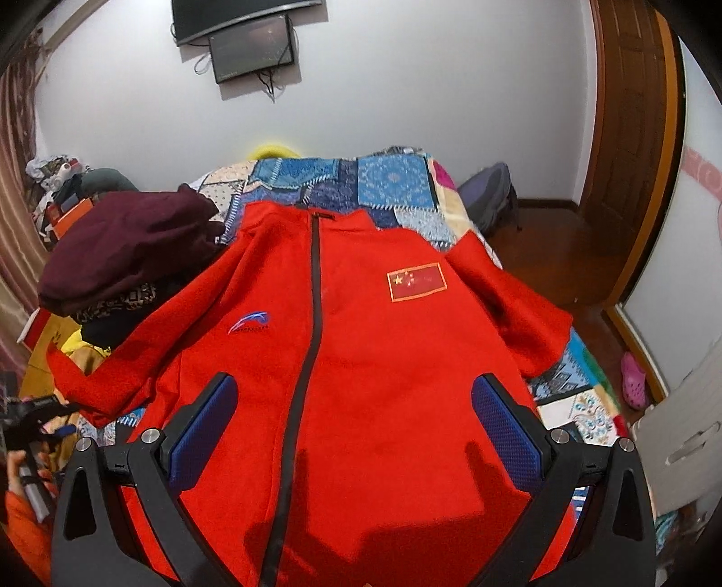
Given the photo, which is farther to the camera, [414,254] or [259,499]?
[414,254]

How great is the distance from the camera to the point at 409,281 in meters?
0.278

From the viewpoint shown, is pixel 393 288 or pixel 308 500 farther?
pixel 393 288

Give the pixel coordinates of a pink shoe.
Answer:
(634, 373)

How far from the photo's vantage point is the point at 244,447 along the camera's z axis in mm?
181

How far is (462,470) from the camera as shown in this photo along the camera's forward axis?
13.4 cm

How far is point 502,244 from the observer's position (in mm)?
1218

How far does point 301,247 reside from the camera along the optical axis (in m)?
0.364

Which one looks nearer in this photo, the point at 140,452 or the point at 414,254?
the point at 140,452

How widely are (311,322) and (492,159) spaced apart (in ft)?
5.278

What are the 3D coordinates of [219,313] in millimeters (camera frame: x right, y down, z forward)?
(-176, 19, 338)

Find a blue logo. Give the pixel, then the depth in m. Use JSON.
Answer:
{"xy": [249, 324], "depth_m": 0.327}

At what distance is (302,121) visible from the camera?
1.161 metres

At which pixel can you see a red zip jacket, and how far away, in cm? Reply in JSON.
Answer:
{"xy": [361, 342], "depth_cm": 24.6}

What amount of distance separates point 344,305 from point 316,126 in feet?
4.133

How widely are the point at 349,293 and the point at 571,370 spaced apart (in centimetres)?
24.1

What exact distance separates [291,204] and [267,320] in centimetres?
31.7

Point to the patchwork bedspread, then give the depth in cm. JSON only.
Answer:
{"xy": [387, 185], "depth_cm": 63.8}

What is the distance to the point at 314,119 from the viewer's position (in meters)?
1.163

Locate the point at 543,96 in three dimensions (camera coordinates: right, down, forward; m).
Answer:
(1.145, -1.208, 1.025)

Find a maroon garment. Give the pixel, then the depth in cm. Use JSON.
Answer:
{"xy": [131, 244], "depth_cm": 26.8}

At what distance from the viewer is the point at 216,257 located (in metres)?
0.356
